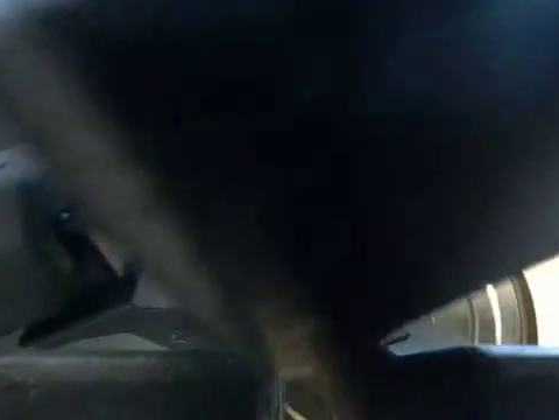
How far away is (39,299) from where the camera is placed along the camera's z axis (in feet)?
0.248

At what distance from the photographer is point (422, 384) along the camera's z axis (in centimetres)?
4.6

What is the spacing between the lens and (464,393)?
0.038 metres

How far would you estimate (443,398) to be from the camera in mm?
42

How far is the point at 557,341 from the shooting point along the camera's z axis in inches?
7.26

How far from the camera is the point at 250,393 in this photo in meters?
0.037

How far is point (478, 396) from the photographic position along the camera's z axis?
0.120ft

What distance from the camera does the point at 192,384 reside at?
3.4cm

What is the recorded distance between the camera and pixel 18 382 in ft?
0.110
